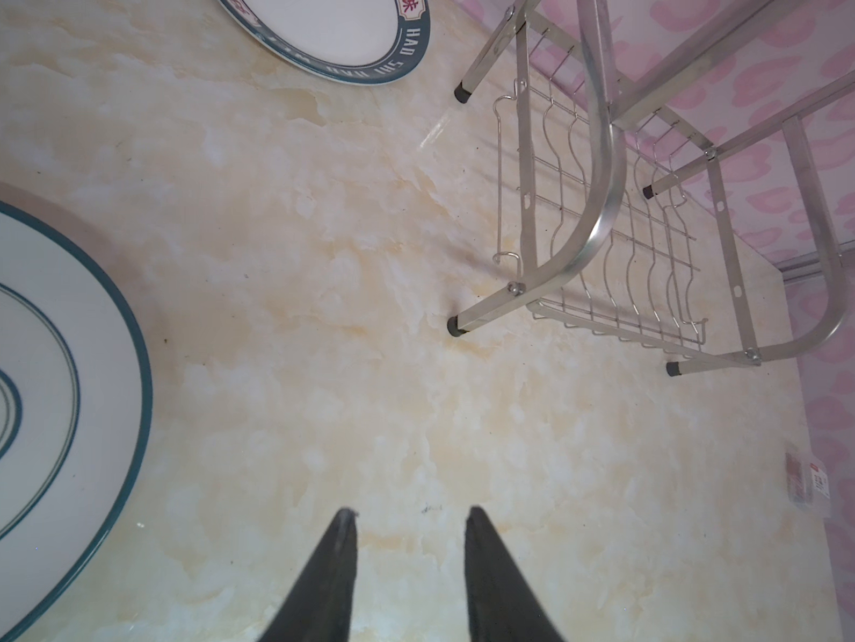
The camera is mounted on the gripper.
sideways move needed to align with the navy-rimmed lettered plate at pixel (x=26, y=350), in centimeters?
Estimate: 18.9 centimeters left.
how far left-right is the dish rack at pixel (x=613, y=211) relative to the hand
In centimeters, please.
About 10.6 centimeters right, I think.
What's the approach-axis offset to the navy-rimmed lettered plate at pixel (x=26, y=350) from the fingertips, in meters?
0.096 meters along the approach axis.
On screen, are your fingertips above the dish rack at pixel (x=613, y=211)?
No.
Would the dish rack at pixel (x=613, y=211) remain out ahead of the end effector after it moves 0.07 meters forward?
yes
